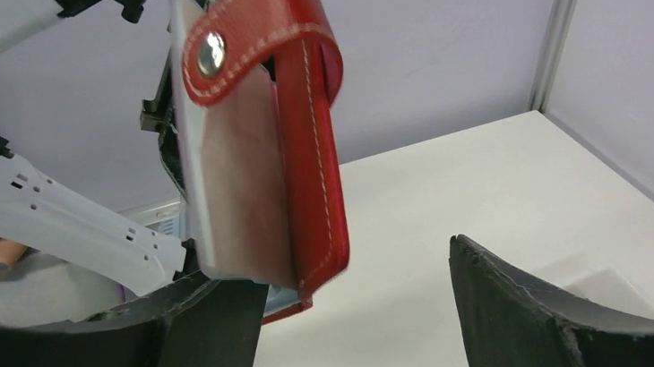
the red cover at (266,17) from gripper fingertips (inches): 3.3
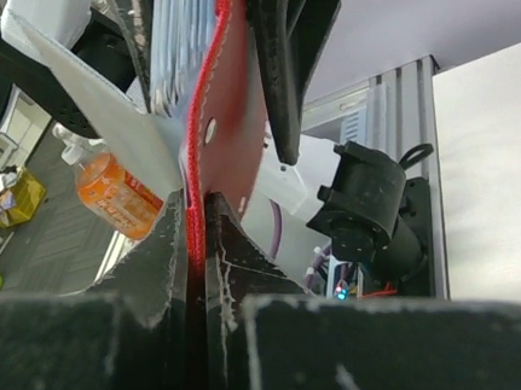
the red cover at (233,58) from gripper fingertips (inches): 1.6
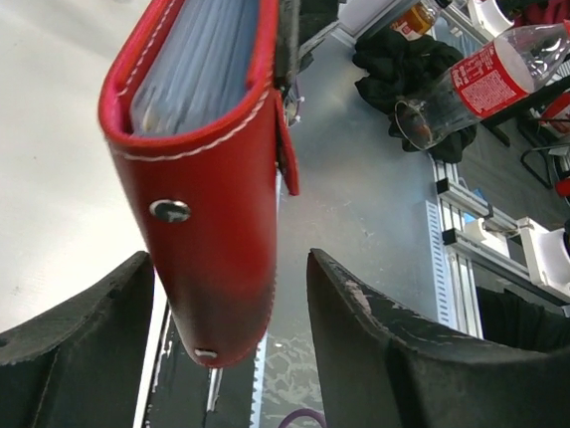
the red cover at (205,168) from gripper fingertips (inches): 3.3
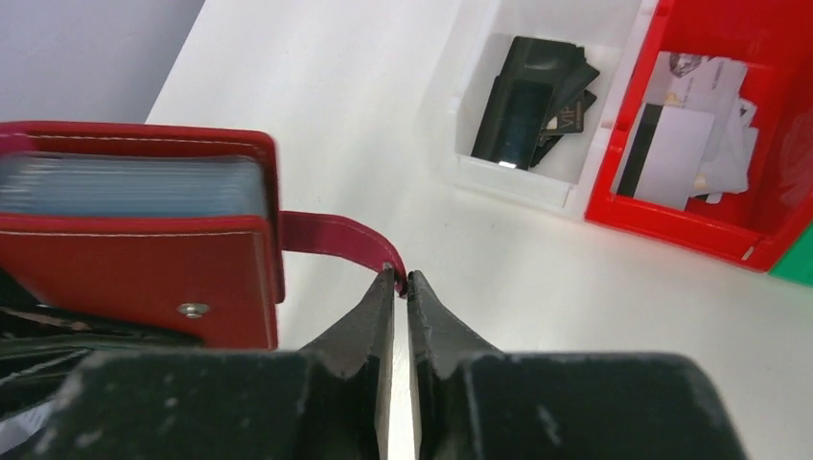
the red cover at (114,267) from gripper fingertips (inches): 3.4
